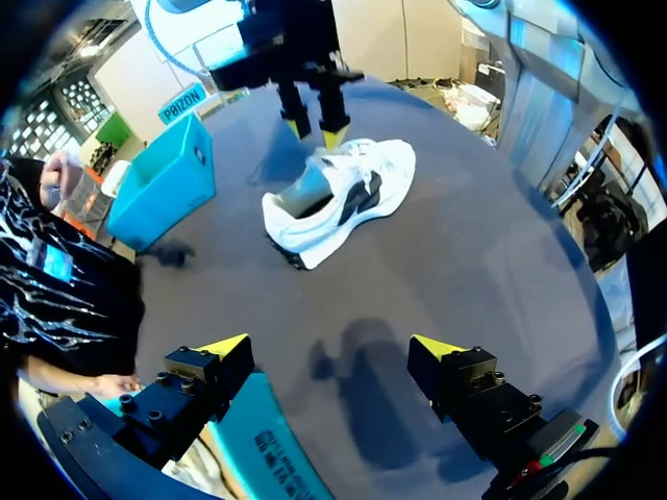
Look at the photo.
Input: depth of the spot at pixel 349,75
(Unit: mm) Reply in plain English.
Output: The depth of the spot at pixel 349,75 is 136 mm.
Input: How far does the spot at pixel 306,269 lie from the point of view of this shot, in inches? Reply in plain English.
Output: The camera is separated from the spot at pixel 306,269 by 13.2 in.
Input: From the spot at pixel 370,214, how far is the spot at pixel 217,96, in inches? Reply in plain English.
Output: From the spot at pixel 370,214 to the spot at pixel 217,96 it is 71.2 in.
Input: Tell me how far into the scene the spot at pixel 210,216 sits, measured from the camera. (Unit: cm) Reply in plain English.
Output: The spot at pixel 210,216 sits 43.6 cm from the camera.
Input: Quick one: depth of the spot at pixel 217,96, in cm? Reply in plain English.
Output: The estimated depth of the spot at pixel 217,96 from the camera is 124.9 cm.
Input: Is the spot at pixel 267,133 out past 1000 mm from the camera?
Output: no
